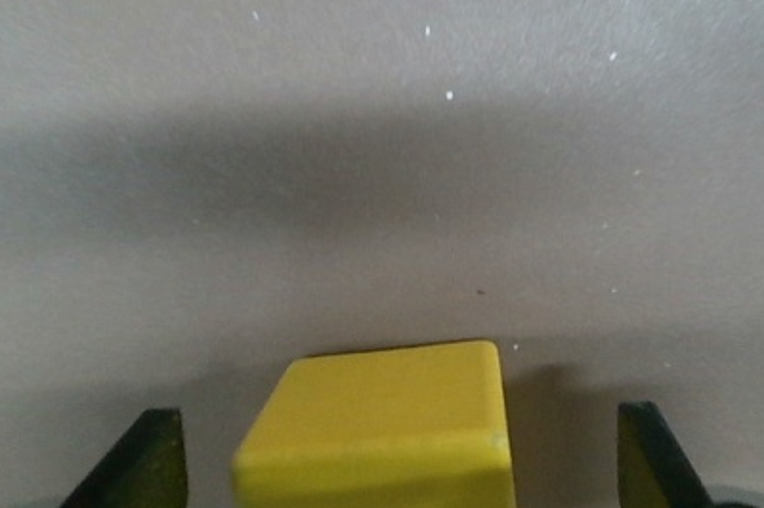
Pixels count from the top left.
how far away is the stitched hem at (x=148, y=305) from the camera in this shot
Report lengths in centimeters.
This photo doesn't show any stitched hem.
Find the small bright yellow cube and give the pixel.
(x=379, y=480)
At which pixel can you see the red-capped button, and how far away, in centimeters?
I can't find the red-capped button in this picture.
